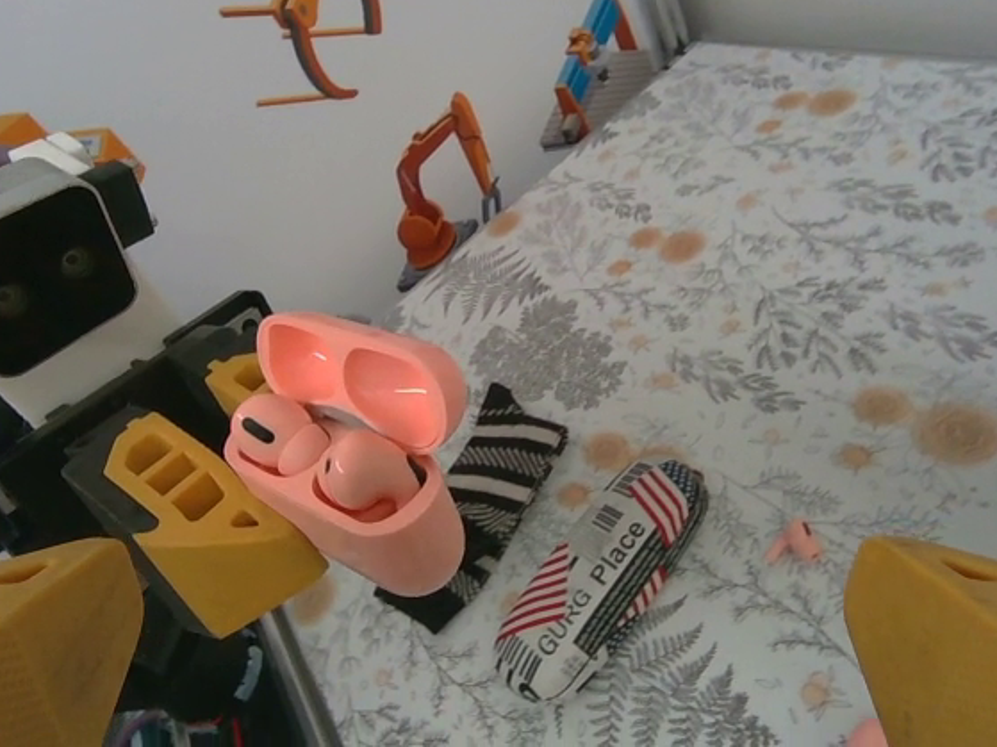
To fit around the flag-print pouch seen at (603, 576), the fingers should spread 60 millimeters.
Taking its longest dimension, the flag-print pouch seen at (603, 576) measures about 160 millimeters.
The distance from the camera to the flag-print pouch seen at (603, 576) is 391 millimeters.
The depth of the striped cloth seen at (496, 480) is 499 millimeters.
